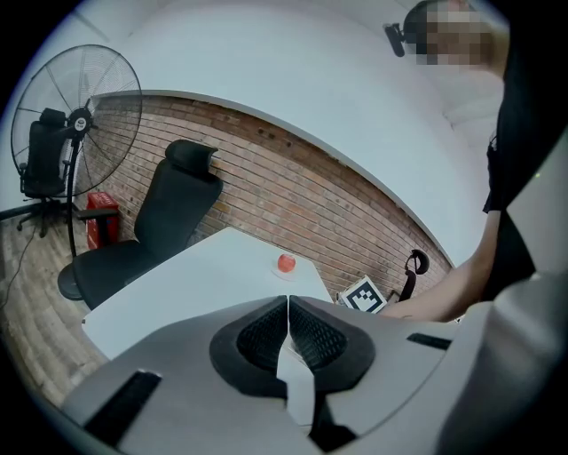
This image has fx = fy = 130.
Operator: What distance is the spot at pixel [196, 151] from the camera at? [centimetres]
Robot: 57.9 centimetres
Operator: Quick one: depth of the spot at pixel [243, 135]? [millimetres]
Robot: 721 millimetres
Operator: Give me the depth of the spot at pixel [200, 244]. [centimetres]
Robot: 48.5 centimetres
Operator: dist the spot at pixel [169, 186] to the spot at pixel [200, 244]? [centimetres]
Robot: 46.5 centimetres
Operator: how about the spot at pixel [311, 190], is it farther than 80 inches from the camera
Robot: no
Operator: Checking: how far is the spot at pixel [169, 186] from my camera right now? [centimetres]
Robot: 61.1 centimetres
